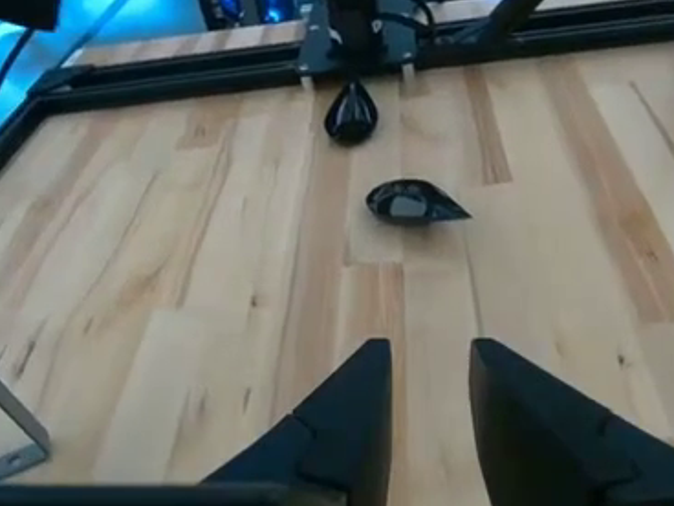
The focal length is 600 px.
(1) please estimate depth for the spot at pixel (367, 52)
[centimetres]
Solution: approximately 61.9 centimetres
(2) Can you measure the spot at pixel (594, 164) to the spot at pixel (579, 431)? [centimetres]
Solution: approximately 43.8 centimetres
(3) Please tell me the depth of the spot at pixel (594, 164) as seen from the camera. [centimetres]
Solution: approximately 45.8 centimetres
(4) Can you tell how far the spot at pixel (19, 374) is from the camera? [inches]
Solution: approximately 15.6 inches
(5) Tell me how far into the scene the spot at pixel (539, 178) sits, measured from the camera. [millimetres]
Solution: approximately 457 millimetres
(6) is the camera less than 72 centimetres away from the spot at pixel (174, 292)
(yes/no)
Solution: yes
